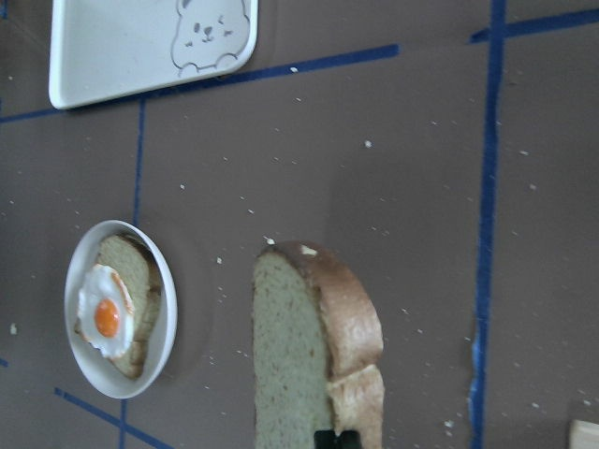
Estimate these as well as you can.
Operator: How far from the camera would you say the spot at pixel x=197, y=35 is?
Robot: 46.8 centimetres
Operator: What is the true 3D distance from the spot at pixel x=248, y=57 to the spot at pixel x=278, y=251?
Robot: 30.9 centimetres
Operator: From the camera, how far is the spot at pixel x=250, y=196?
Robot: 42.0 centimetres
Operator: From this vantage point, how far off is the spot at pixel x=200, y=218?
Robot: 45.6 centimetres
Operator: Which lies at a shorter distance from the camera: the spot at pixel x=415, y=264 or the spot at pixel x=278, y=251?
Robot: the spot at pixel x=278, y=251
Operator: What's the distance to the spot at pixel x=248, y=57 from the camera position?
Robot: 42.3 centimetres
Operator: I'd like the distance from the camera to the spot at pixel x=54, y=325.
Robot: 61.3 centimetres
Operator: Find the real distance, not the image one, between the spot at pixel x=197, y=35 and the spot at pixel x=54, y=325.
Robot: 44.7 centimetres
